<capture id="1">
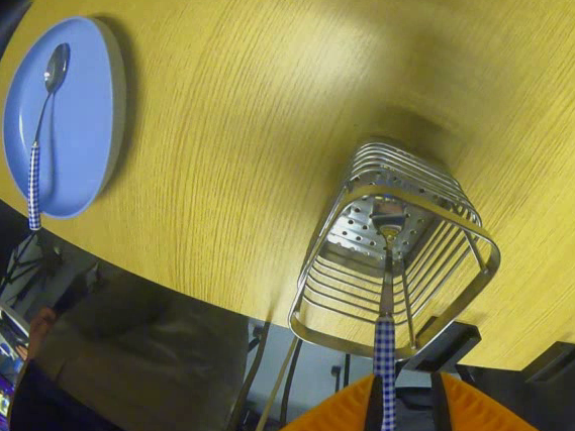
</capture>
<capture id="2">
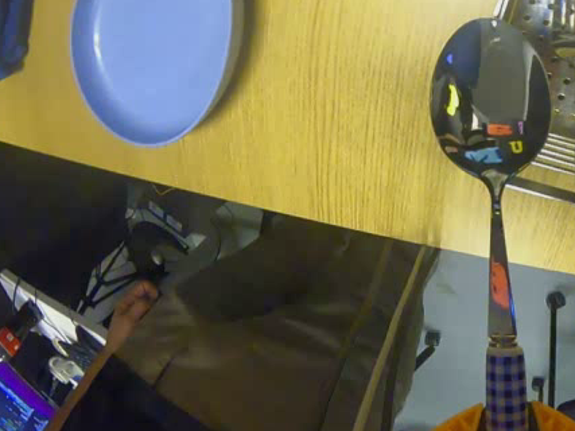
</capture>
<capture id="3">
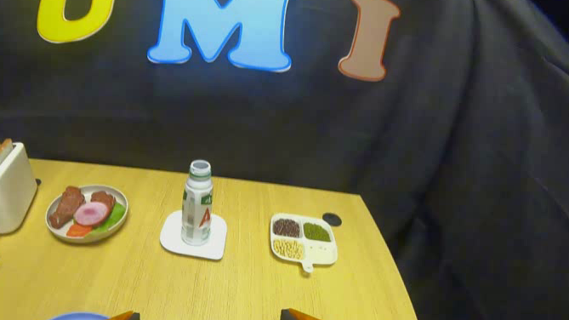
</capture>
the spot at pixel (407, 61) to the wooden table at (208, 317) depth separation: 11 inches.
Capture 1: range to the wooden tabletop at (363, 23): 7 inches.
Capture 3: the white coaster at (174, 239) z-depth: 19 inches.
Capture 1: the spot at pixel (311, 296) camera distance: 12 inches.
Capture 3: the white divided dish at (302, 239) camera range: 23 inches.
